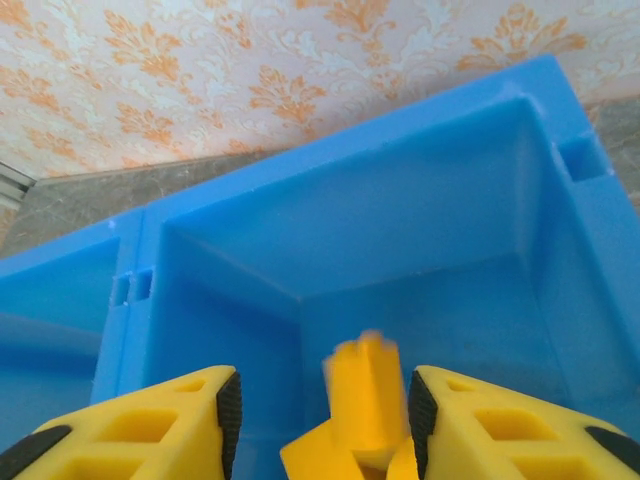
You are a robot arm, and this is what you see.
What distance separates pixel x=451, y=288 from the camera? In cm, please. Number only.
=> 20.3
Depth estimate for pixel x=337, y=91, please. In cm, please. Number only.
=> 25.3
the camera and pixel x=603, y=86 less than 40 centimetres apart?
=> yep
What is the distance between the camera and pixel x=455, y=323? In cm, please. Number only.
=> 19.6
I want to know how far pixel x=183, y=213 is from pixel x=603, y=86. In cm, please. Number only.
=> 22.7
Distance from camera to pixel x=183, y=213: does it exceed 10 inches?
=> nope
